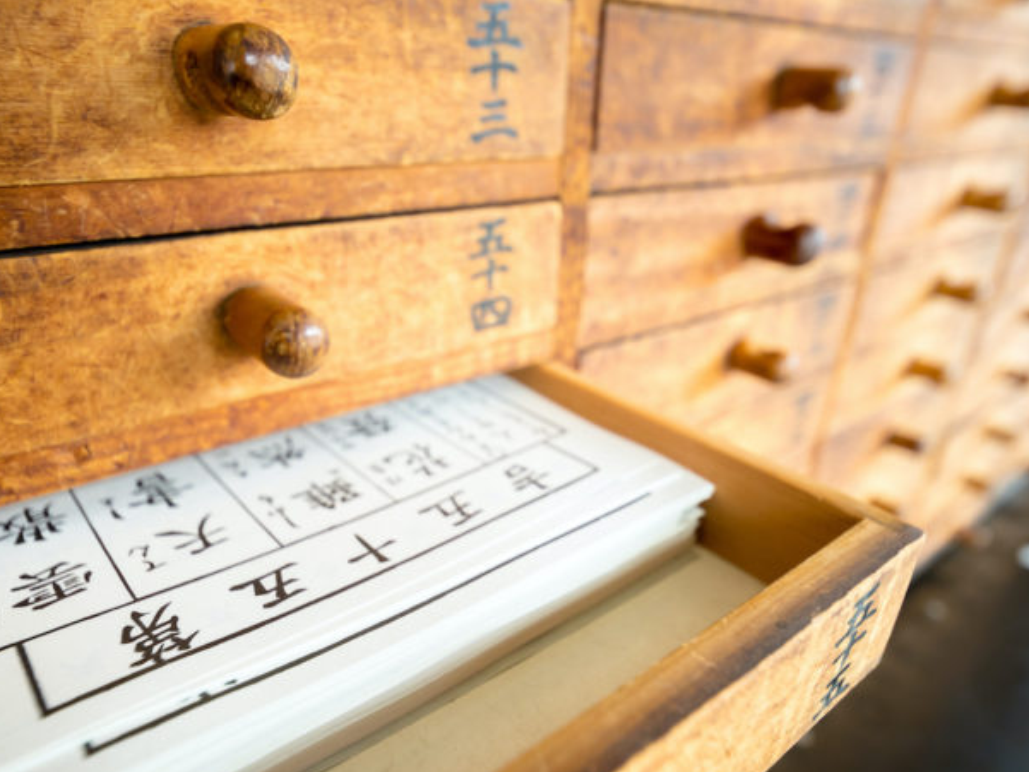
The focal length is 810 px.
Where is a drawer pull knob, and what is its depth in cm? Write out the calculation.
Location: (237, 71)
Endpoints: (173, 53), (297, 86)
Apparent span = sqrt((297 - 173)^2 + (86 - 53)^2) = 128 px
Actual span: about 2.6 cm
Depth = focal length * actual span / apparent span = 810 * 2.6 / 128 = 16.5 cm
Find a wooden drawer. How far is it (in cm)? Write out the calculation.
Location: (738, 96)
Endpoints: (601, 100), (906, 86)
Apparent span = sqrt((906 - 601)^2 + (100 - 86)^2) = 305 px
Actual span: about 10.9 cm
Depth = focal length * actual span / apparent span = 810 * 10.9 / 305 = 28.9 cm
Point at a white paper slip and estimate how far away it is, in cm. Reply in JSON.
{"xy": [221, 639], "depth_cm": 14.9}
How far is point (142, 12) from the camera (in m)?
0.170
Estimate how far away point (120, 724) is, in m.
0.132
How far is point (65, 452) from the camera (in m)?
0.184
